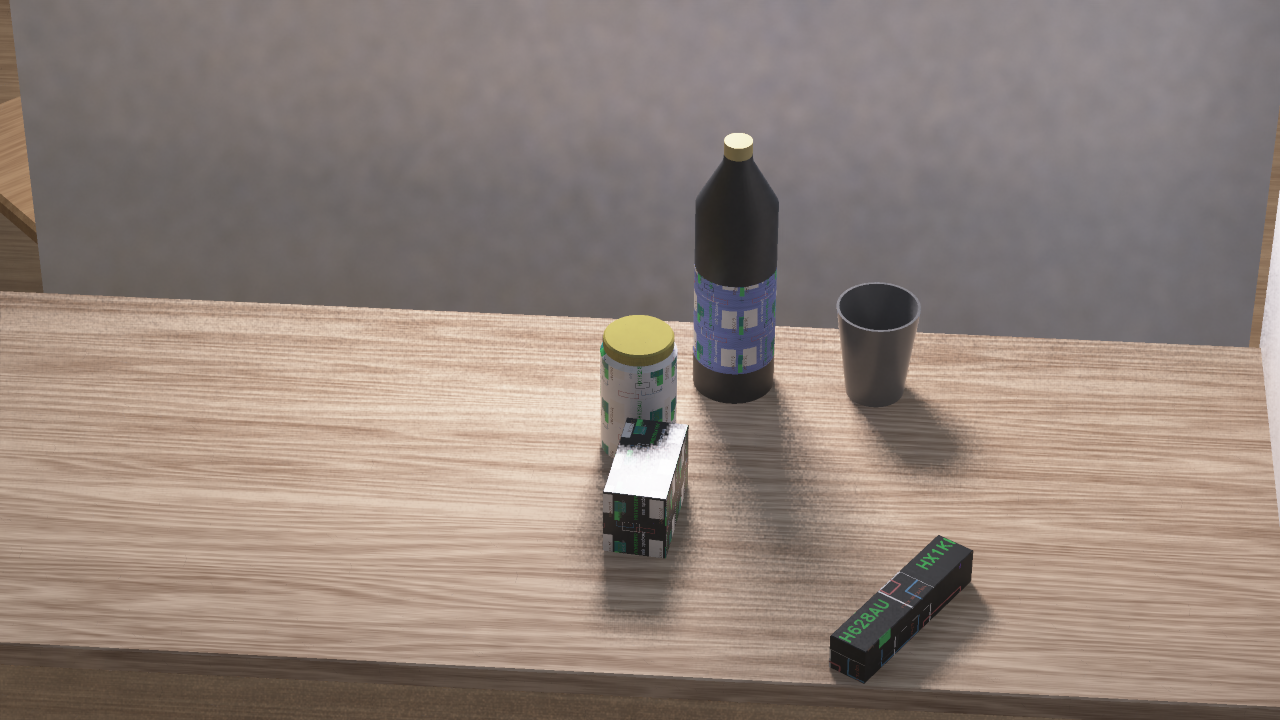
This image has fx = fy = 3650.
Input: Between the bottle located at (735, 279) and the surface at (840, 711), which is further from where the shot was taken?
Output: the surface at (840, 711)
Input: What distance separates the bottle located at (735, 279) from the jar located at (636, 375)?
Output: 16 cm
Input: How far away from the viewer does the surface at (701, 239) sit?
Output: 384 cm
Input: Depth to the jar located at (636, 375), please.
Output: 378 cm
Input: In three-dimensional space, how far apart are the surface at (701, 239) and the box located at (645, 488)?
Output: 30 cm
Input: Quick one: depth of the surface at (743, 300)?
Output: 387 cm
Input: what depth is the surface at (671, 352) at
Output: 380 cm
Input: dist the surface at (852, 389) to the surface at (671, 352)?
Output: 25 cm
